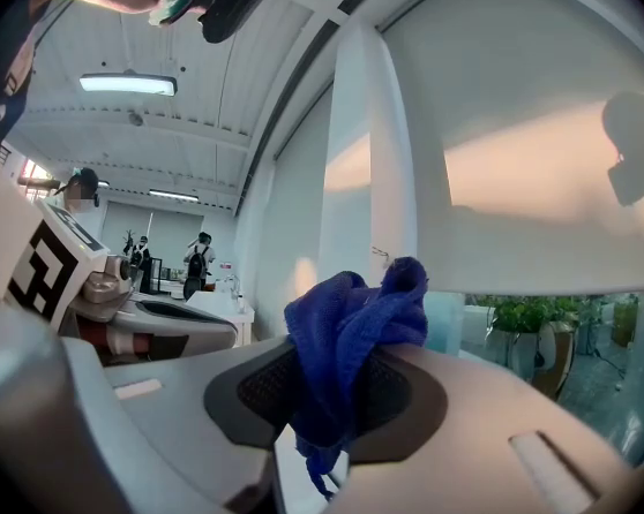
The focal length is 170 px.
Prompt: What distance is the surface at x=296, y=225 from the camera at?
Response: 110.0 cm.

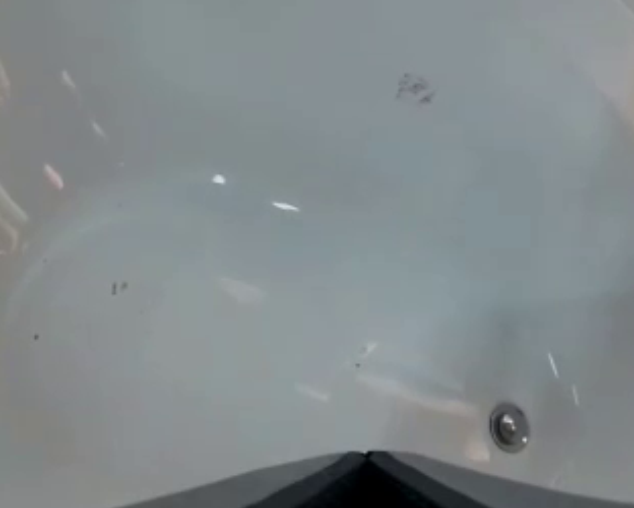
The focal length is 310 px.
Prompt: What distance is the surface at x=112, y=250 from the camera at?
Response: 35.8 cm.

